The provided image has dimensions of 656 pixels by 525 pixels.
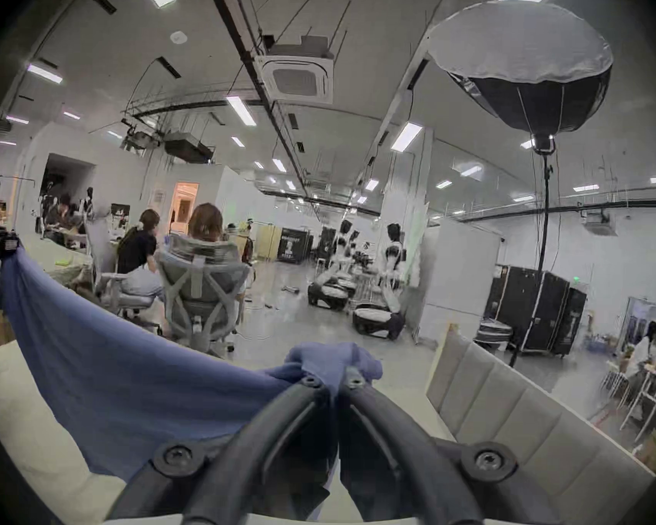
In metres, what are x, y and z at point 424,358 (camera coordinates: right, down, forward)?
(1.144, 1.135, 2.251)

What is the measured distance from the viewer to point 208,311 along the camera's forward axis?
1.113m

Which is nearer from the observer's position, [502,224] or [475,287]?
[475,287]

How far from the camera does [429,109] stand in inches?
166.92

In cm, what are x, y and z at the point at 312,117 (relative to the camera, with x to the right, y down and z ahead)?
(-51.2, -448.6, 584.5)

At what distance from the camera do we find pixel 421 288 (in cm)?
304.5

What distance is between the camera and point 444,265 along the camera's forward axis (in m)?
2.679

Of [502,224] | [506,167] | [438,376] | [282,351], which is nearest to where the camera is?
[438,376]

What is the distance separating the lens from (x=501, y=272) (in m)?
3.445

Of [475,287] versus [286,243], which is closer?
[475,287]

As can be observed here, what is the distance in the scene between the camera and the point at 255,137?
21.258 feet

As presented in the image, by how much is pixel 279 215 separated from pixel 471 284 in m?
6.811

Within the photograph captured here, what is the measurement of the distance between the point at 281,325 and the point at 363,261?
4.270ft

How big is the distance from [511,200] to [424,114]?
15.561 feet

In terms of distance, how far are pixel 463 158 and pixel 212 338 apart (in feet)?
25.510

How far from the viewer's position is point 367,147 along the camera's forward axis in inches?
261.55

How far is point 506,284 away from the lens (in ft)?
10.641

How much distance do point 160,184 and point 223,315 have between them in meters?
7.421

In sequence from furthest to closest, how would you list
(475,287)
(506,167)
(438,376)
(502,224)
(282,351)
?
(502,224)
(506,167)
(475,287)
(282,351)
(438,376)

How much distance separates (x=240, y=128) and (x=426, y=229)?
22.231ft

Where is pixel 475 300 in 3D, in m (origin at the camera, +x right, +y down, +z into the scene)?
(2.096, 0.526, 2.609)

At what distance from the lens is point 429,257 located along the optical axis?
300.7 centimetres

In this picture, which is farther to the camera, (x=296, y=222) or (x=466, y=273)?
(x=296, y=222)
